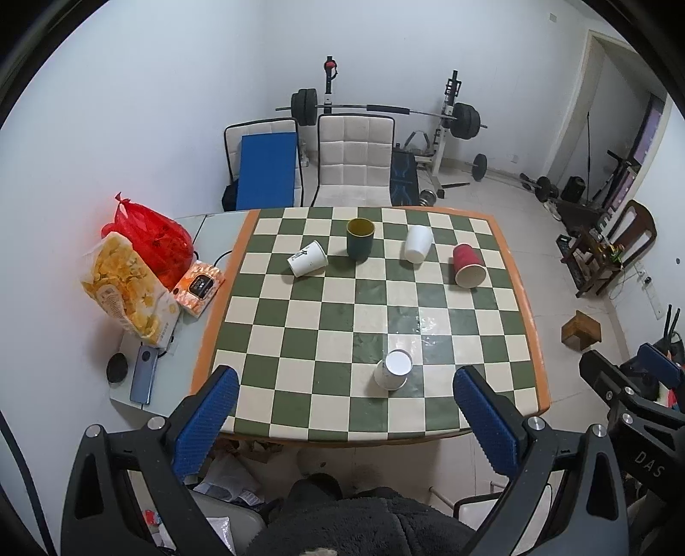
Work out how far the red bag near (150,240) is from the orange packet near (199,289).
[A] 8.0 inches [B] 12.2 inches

A

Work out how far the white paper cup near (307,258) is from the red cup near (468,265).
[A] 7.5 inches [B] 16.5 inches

B

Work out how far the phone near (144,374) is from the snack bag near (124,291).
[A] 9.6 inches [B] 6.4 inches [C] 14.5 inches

A

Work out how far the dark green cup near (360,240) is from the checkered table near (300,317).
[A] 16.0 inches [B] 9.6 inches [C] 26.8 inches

B

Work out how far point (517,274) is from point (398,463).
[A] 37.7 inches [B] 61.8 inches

A

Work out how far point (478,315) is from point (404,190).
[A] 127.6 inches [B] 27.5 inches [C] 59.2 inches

C

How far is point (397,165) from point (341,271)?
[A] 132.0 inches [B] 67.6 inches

B

